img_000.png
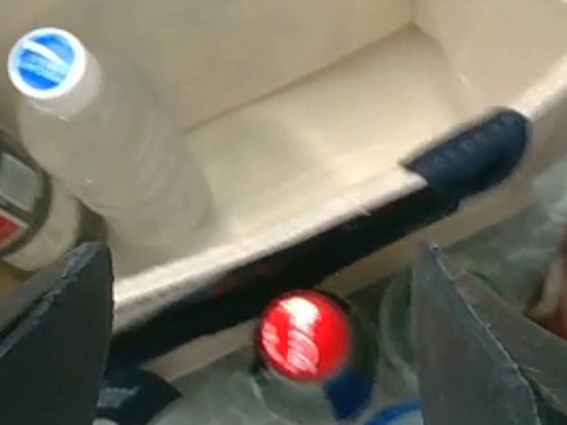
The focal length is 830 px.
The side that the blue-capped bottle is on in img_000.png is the left.
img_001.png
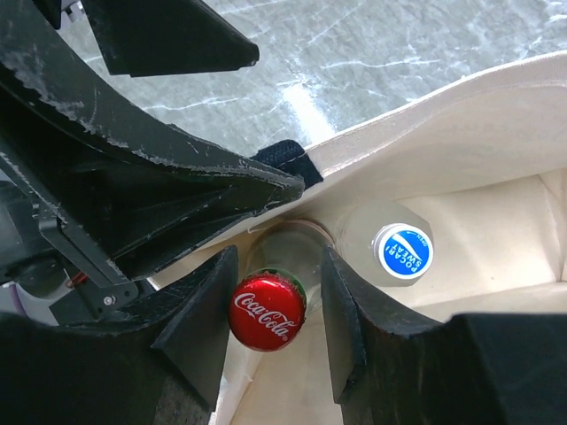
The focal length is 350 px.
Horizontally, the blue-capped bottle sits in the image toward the right.
